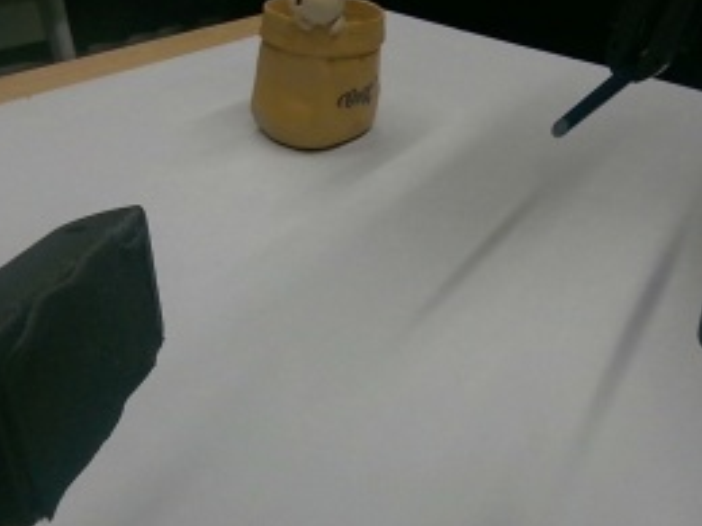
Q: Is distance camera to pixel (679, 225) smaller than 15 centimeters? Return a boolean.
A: False
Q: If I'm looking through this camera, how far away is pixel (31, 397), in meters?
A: 0.065 meters.
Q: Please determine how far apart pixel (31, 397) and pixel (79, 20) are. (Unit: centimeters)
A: 221.5 centimeters.
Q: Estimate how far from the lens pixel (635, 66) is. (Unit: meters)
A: 0.244 meters.
